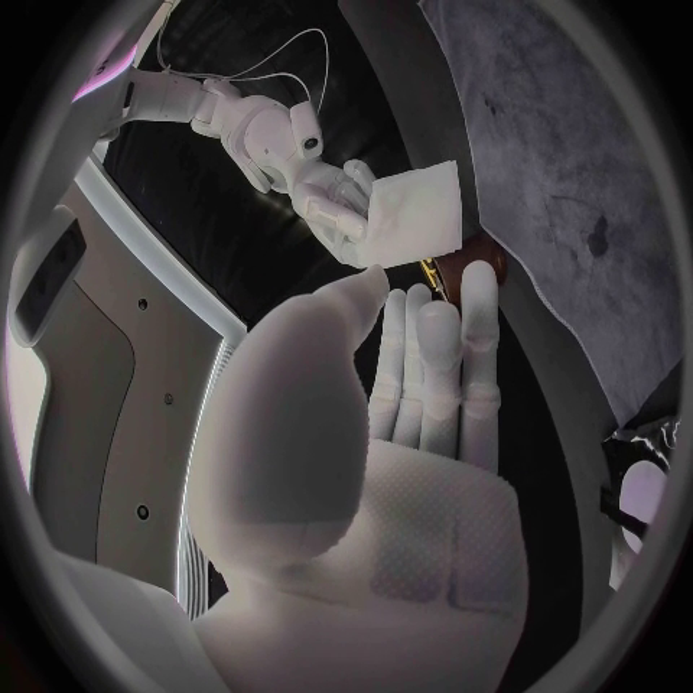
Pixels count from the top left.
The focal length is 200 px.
Judging by eye, point (500, 231) is 221 mm from the camera.
Comparing how far point (192, 329) and point (220, 220) are from the camera, the farther is point (192, 329).
From the camera's viewpoint, the closer of point (295, 280) and point (495, 176) is point (495, 176).
Judging by eye, point (472, 246) is 265 mm from the camera.
Taking depth into account, point (503, 205) and point (192, 329) are 1772 mm apart.
The scene depth at point (503, 205) is 187 mm.
